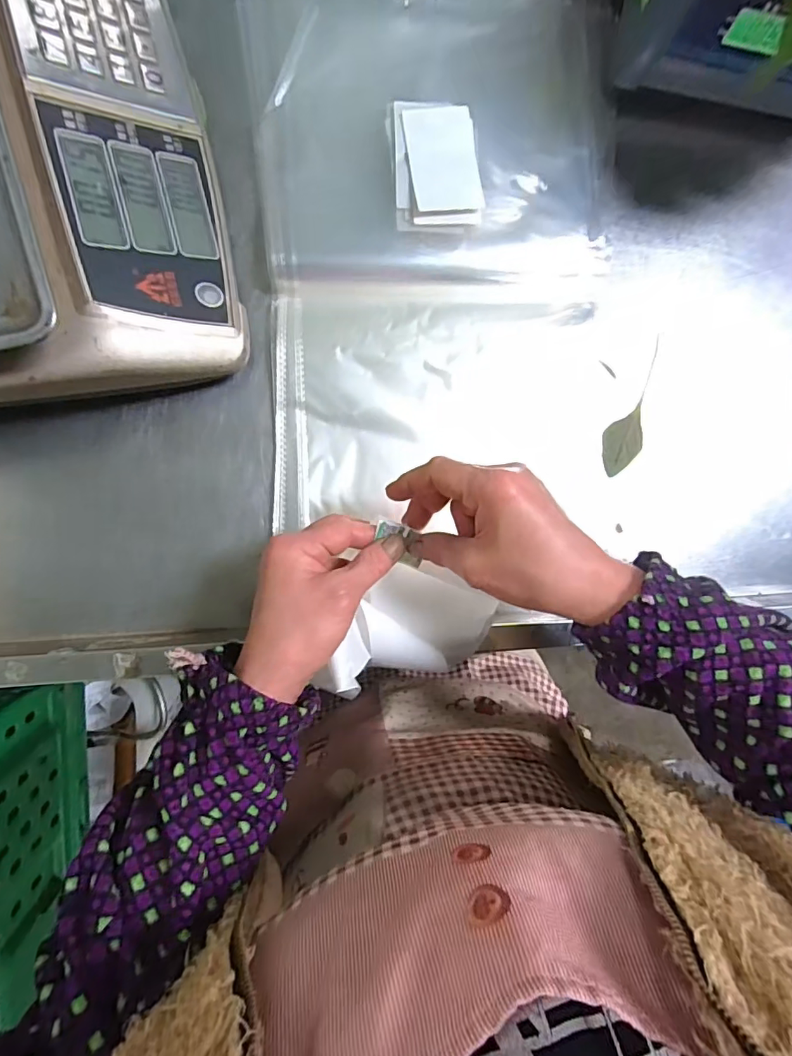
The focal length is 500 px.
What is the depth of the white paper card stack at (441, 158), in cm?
40.8
